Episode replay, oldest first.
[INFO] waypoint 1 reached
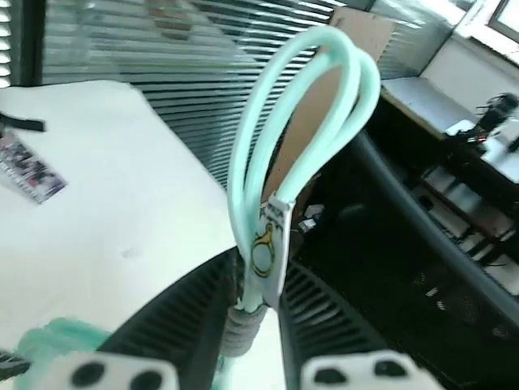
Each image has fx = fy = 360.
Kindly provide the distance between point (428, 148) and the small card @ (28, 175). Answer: 125.0 cm
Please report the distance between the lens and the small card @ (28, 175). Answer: 46.9 cm
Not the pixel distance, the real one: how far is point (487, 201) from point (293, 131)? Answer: 65.9 cm
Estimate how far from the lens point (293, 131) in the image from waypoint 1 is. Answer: 111.8 cm
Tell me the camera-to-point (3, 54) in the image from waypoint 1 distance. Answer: 56.7 cm
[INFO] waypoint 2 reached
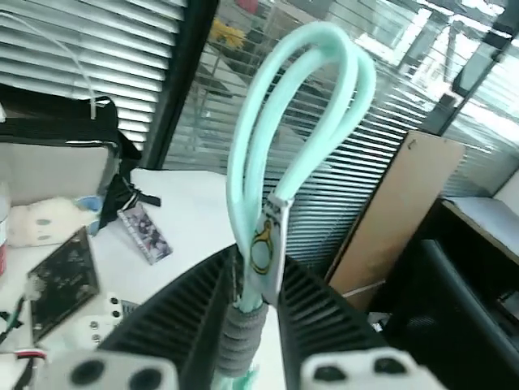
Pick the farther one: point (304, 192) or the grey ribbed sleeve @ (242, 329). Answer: point (304, 192)
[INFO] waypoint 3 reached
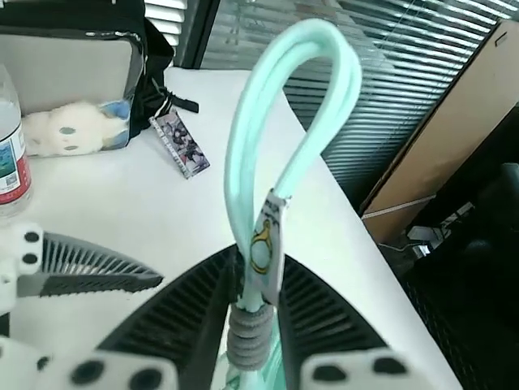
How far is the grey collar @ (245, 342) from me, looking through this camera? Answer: 13.4 cm
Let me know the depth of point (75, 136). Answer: 43.4 cm
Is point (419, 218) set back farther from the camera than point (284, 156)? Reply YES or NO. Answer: YES
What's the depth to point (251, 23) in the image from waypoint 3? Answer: 68.2 cm
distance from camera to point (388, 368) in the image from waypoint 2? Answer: 7.7 cm
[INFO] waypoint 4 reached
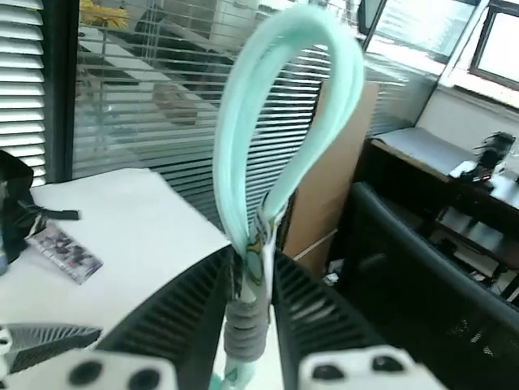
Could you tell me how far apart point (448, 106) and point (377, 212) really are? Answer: 134.3 cm
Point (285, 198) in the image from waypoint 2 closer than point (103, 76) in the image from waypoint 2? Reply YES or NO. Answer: YES
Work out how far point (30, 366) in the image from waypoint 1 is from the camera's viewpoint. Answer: 18.3 cm
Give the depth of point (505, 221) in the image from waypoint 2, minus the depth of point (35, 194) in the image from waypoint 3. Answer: 104.6 cm
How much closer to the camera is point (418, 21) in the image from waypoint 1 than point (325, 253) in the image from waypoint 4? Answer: 25.0 cm
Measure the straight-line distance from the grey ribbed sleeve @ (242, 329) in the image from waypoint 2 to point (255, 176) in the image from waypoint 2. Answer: 5.7 cm
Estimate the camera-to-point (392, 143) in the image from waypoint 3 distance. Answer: 115.8 cm
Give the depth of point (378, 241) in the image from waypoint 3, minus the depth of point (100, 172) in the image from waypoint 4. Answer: 70.7 cm
